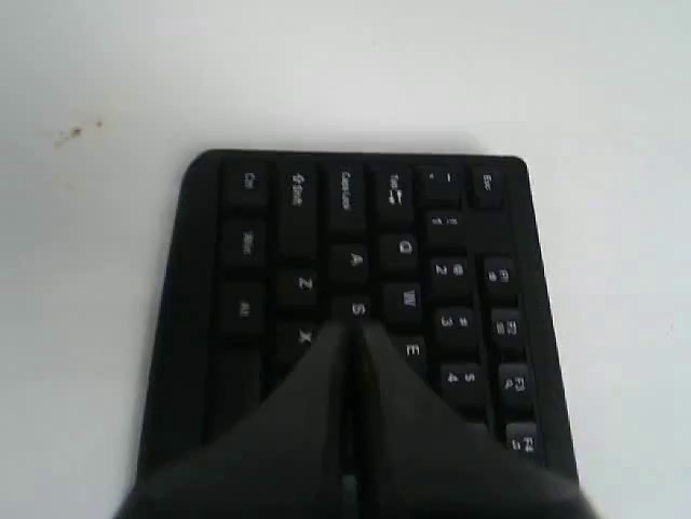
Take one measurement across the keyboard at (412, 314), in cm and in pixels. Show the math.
Actual span: about 14.3 cm
Edge pixels: (159, 314), (550, 315)
Apparent span = sqrt((550 - 159)^2 + (315 - 314)^2) = 391 px
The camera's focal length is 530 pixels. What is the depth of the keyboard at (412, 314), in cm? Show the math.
Depth = focal length * actual span / apparent span = 530 * 14.3 / 391 = 19.4 cm
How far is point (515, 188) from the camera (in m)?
0.217
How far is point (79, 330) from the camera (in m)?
0.196
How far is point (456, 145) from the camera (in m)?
0.243
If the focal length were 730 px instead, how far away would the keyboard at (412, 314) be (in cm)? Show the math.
Depth = focal length * actual span / apparent span = 730 * 14.3 / 391 = 26.7 cm
